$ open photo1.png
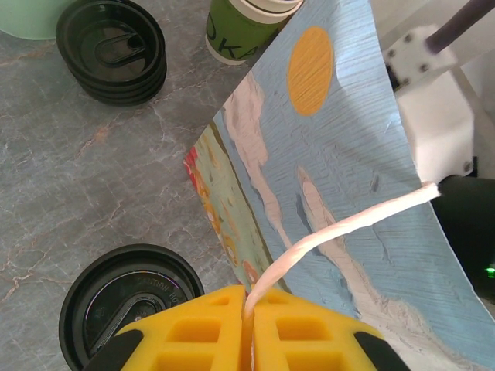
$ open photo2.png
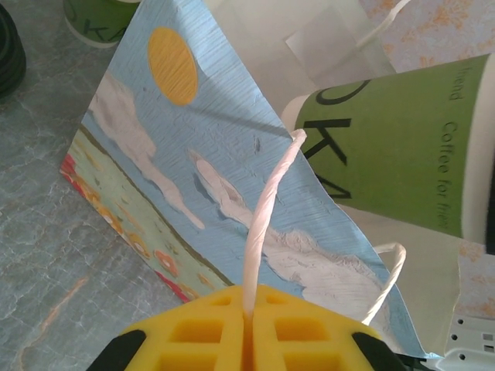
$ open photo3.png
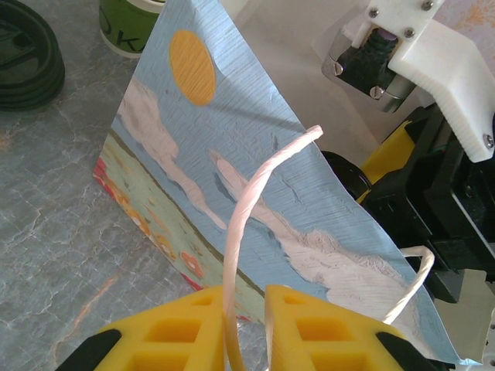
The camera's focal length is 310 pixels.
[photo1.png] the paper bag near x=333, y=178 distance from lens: 12.4 cm
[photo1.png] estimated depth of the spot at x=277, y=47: 13.0 cm
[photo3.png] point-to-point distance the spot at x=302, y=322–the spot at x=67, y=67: 37.3 cm
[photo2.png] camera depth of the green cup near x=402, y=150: 12.4 cm
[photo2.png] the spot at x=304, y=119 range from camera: 16.7 cm
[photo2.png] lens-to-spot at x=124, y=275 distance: 31.8 cm
